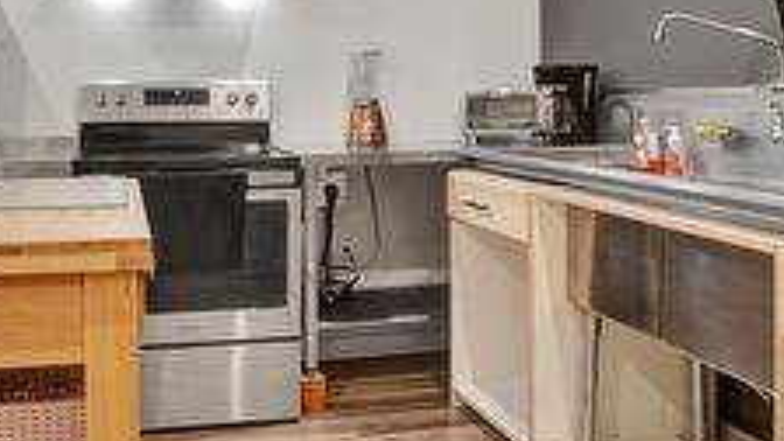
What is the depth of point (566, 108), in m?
3.193
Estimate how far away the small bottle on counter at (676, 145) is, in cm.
248.0
